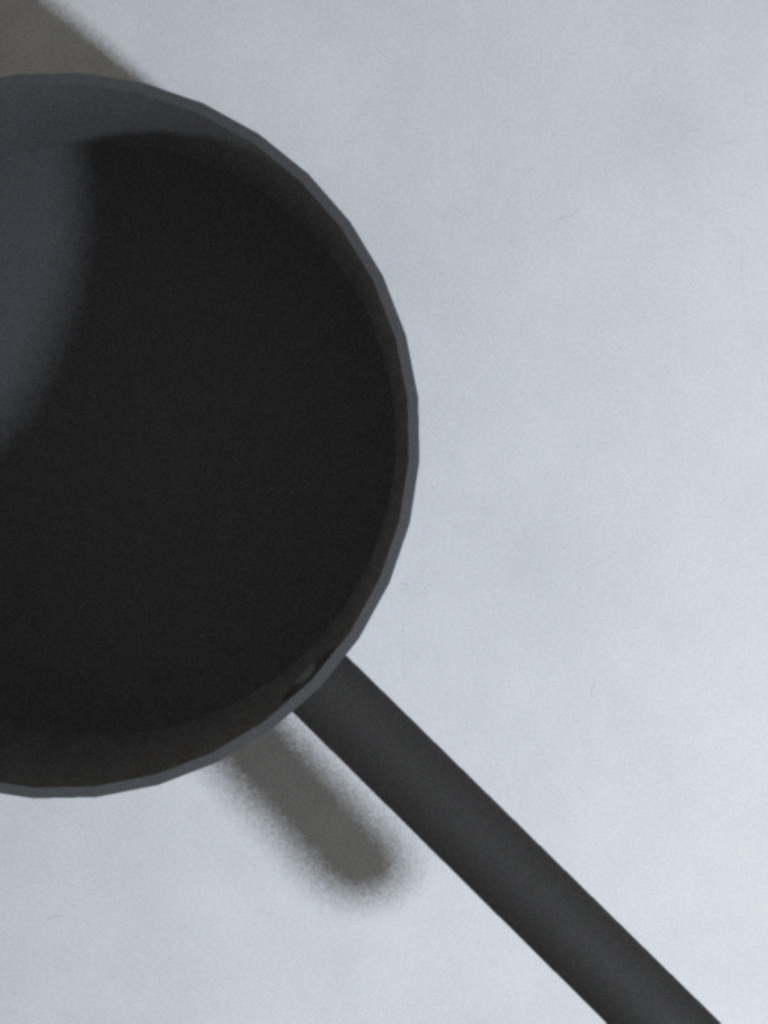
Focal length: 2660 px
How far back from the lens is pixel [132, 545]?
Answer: 84.2 cm
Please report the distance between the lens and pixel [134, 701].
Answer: 84.3 cm
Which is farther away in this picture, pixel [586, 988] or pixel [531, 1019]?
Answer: pixel [531, 1019]
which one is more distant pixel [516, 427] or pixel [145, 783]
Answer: pixel [516, 427]
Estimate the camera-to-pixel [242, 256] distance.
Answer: 84.1 cm
